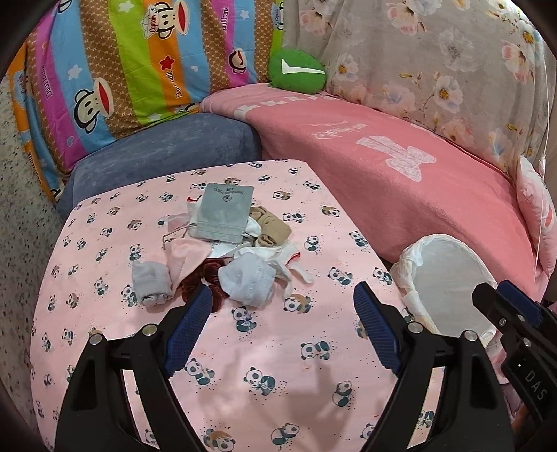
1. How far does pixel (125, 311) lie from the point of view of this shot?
8.9 inches
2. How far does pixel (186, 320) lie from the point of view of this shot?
3.2 inches
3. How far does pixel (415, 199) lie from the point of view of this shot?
16.5 inches
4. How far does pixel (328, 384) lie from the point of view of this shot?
7.5 inches
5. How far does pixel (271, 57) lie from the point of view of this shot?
38.2 inches
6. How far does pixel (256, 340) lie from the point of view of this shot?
8.9 inches
